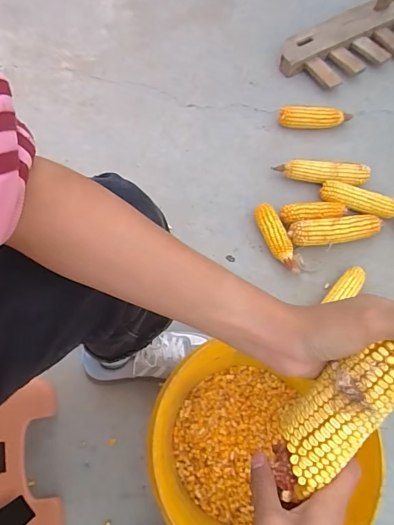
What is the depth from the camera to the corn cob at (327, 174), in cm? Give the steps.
Edges: (272, 169), (370, 175)
Actual size parallel to the image plane ≈ 21.6 cm
Apparent size = sqrt((370 - 272)^2 + (175 - 169)^2) = 98 px
Focal length ≈ 380 px
Depth = focal length * actual size / apparent size = 380 * 21.6 / 98 = 83.8 cm
